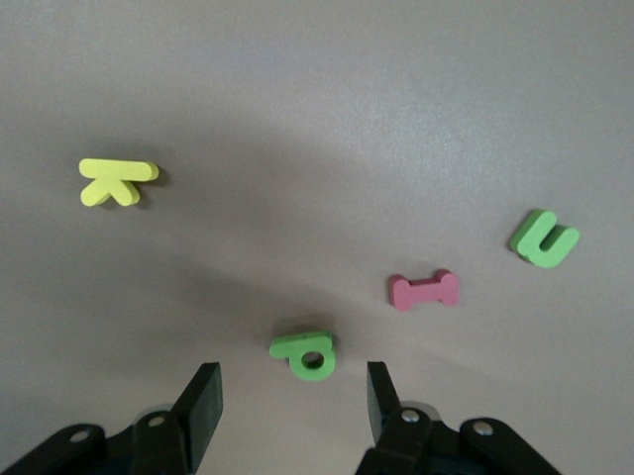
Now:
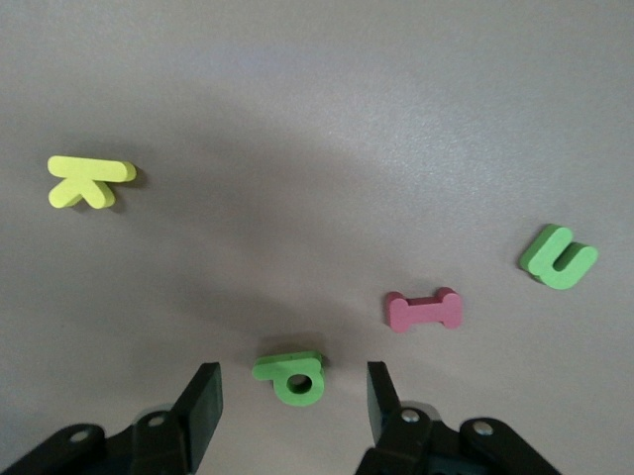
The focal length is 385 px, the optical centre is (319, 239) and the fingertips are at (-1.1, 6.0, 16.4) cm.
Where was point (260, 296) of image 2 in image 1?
[274, 282]
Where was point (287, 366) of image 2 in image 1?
[301, 345]
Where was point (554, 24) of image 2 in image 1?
[537, 26]
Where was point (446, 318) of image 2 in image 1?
[444, 296]
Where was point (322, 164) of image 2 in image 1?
[329, 160]
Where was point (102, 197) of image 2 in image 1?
[129, 195]
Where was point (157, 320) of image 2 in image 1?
[176, 307]
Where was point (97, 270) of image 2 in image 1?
[124, 263]
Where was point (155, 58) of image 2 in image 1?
[173, 66]
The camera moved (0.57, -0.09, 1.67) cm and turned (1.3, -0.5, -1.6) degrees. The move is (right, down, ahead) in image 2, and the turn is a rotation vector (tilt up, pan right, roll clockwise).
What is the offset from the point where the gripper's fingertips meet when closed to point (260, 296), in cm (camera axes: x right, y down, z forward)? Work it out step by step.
Match in image 1: (274, 282)
Lens distortion: small
Corrected for the turn = (274, 282) rotated by (-1.3, 0.5, 1.6) degrees = (276, 290)
Parallax in x = 276 - 260 = 16 px
Pixels from centre = 276 - 319 = -43 px
Depth = (focal length · move right - pixels from centre · move ahead) / parallax = (385 · 0.57 - (-43) · 1.67) / 16 = (219.45 - (-71.81)) / 16 = 291.26 / 16 = 18.2 cm
Right of the camera = (x - centre x) · depth / focal length = (260 - 319) · 18.2 / 385 = -2.8 cm
Down from the camera = (y - centre y) · depth / focal length = (296 - 239) · 18.2 / 385 = 2.7 cm
From the fingertips = (right, down, depth) - fingertips = (-2.8, 2.7, 18.2) - (-1.1, 6.0, 16.4) = (-1.7, -3.3, 1.8) cm
Between the fingers? no
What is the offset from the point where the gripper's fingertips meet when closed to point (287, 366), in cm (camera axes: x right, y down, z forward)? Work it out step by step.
Match in image 1: (301, 345)
Lens distortion: small
Corrected for the turn = (301, 345) rotated by (-1.3, 0.5, 1.6) degrees = (301, 354)
Parallax in x = 301 - 287 = 14 px
Pixels from centre = 301 - 319 = -18 px
Depth = (focal length · move right - pixels from centre · move ahead) / parallax = (385 · 0.57 - (-18) · 1.67) / 14 = (219.45 - (-30.06)) / 14 = 249.51 / 14 = 17.8 cm
Right of the camera = (x - centre x) · depth / focal length = (287 - 319) · 17.8 / 385 = -1.5 cm
Down from the camera = (y - centre y) · depth / focal length = (366 - 239) · 17.8 / 385 = 5.9 cm
From the fingertips = (right, down, depth) - fingertips = (-1.5, 5.9, 17.8) - (-1.1, 6.0, 16.4) = (-0.4, -0.1, 1.4) cm
Between the fingers? maybe
